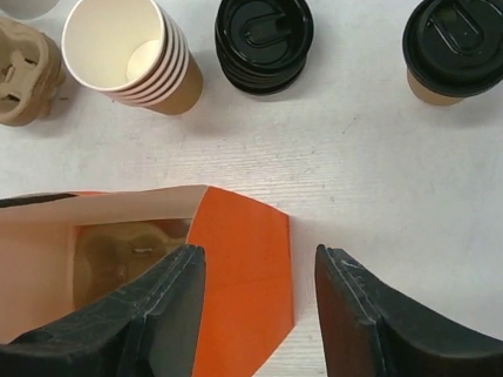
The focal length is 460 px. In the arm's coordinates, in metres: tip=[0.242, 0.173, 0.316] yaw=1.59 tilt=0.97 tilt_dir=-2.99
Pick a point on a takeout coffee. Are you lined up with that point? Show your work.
Takeout coffee: at (461, 41)
Going straight down, the gripper lands at: (318, 225)
Offset right in the picture ≈ 0.117 m
Offset up in the picture ≈ 0.142 m
Picture right, in the arm's axes = (cos(yaw), sin(yaw)) = (cos(1.59), sin(1.59)) = (-0.019, 1.000)
Picture up, in the arm's axes = (-sin(yaw), cos(yaw)) = (-1.000, -0.019)
Move = offset right × picture right + offset up × picture up = 0.117 × (-0.019, 1.000) + 0.142 × (-1.000, -0.019) = (-0.144, 0.114) m
Goal = tip + move = (0.242, 0.173) + (-0.144, 0.114) = (0.098, 0.287) m
Length of the move = √((-0.144)² + 0.114²) = 0.184 m
Lined up (within 0.02 m)? 0.184 ≥ 0.02, so no
